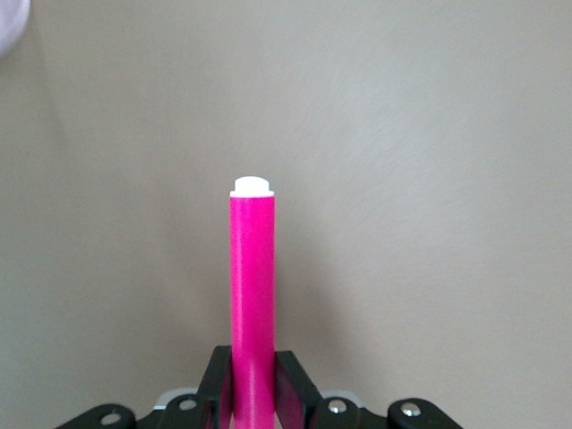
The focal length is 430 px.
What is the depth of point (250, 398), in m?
0.139
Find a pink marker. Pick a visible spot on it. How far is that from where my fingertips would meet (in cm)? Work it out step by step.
Where the fingertips would meet: at (257, 372), depth ≈ 16.4 cm
Pink marker: at (252, 201), depth ≈ 13.1 cm
Forward = object depth - fingertip depth = 13.1 - 16.4 = -3.3 cm
Right of the fingertips ≈ 0.1 cm
Down from the fingertips ≈ -6.5 cm
Straight-line distance = √(forward² + right² + down²) = √((-3.3)² + 0.1² + (-6.5)²) = 7.3 cm
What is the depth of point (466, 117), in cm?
24.3
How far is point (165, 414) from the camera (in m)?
0.114
